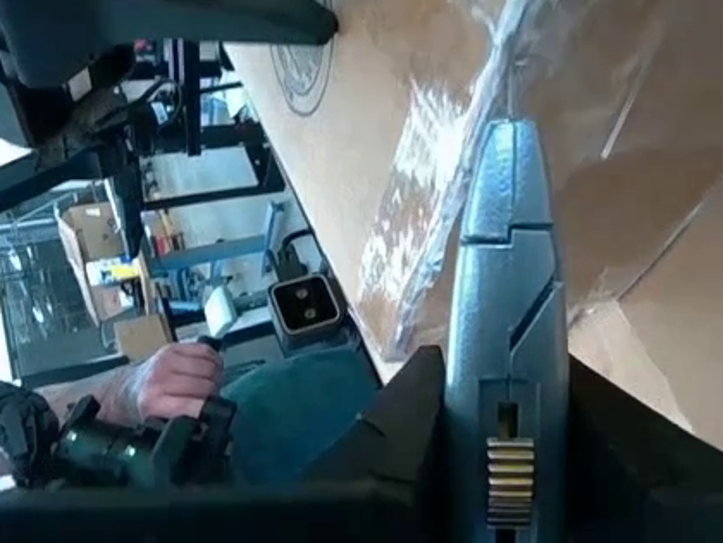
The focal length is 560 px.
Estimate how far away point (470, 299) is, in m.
0.079
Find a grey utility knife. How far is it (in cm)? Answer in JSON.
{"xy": [500, 264], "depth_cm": 7.8}
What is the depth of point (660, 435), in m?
0.069
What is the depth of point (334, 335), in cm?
42.9
